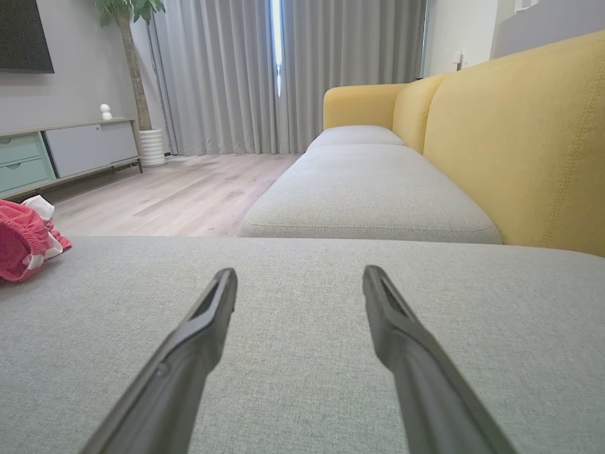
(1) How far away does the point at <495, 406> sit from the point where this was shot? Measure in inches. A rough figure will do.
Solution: 8 inches
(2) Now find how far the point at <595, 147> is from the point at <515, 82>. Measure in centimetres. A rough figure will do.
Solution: 28 centimetres
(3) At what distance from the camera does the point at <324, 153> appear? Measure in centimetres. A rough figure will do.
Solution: 130 centimetres
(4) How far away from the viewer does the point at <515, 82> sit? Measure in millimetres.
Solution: 694 millimetres
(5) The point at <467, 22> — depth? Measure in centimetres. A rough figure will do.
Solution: 194 centimetres
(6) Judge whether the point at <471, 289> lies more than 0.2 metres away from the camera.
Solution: yes
